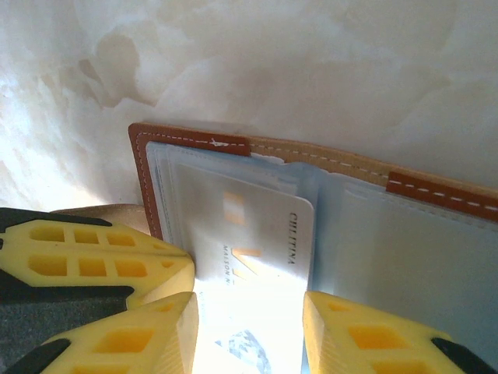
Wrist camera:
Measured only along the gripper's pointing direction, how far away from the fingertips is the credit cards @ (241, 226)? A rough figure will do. The credit cards @ (241, 226) is 2 centimeters ahead.
